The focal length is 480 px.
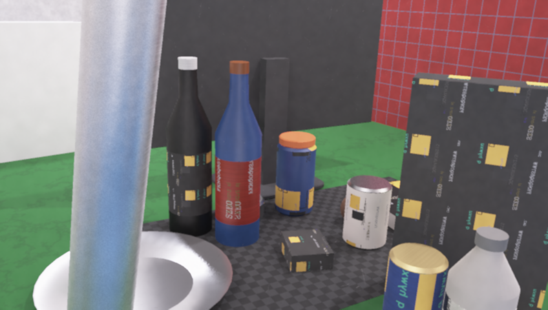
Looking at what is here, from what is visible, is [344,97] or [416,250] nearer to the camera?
[416,250]

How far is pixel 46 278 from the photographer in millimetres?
664

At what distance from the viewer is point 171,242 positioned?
781 millimetres

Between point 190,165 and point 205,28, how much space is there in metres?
0.28

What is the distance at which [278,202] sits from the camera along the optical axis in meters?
0.93

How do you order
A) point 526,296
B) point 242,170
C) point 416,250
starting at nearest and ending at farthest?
point 416,250 → point 526,296 → point 242,170

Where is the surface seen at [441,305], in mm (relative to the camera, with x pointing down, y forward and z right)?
(172, 552, 191)

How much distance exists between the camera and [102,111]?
0.26 metres

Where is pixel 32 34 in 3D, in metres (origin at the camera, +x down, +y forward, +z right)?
(-0.281, 1.123, -0.562)

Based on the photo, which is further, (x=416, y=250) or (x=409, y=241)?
(x=409, y=241)

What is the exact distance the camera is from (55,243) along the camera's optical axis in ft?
2.60

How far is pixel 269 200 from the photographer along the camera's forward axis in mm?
995

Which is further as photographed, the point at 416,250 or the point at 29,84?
the point at 29,84

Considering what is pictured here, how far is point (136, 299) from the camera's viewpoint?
64.9 cm

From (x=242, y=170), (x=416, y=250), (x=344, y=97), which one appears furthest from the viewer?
(x=344, y=97)

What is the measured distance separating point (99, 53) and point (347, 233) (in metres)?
0.63

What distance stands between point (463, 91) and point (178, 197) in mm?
475

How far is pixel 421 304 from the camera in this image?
53.6 cm

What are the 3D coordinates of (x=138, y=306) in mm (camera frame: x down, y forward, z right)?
(200, 635, -178)

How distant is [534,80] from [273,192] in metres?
0.76

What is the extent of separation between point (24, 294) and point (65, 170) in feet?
1.68

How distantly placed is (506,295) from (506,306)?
0.036ft

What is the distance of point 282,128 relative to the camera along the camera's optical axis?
3.383 ft
